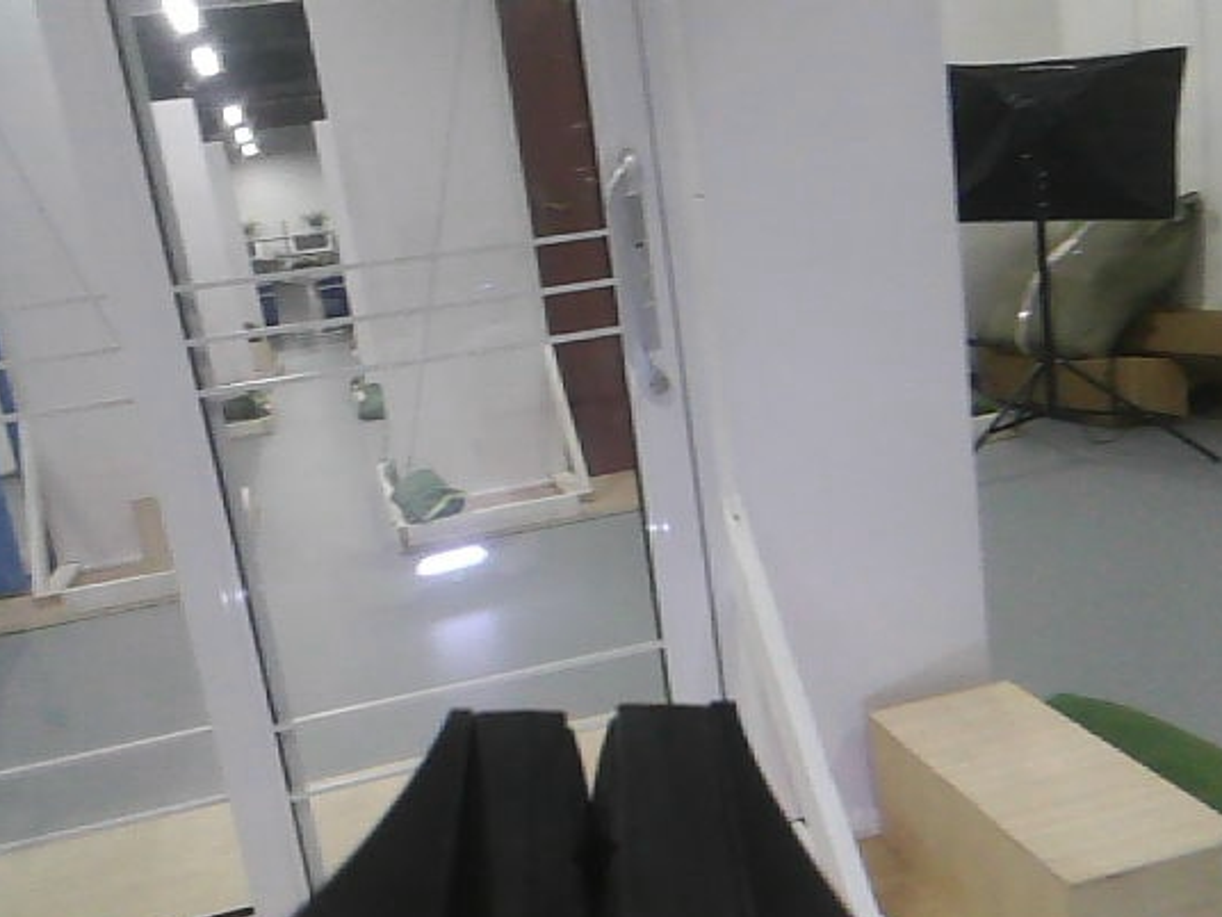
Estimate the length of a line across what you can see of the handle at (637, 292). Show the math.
True size ~ 29.9 cm
Edges: (619, 161), (652, 396)
Size in pixels = sqrt((652 - 619)**2 + (396 - 161)**2) = 237 px
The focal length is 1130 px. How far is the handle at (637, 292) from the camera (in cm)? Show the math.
Distance = focal length * true size / size in pixels = 1130 * 29.9 / 237 = 142.6 cm
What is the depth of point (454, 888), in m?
0.087
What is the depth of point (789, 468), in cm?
156.5
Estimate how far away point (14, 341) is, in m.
1.317
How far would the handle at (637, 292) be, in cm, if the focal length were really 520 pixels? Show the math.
Distance = focal length * true size / size in pixels = 520 * 29.9 / 237 = 65.6 cm
